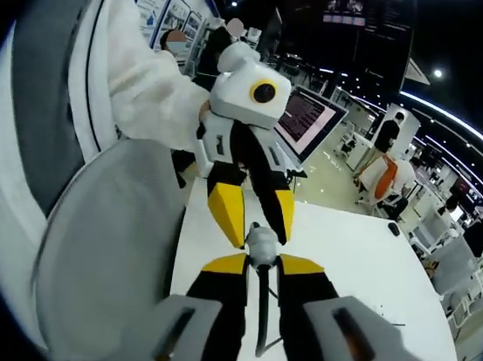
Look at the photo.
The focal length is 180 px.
**Question:** Would you say the gland is wider than 1cm?
**Answer:** Yes

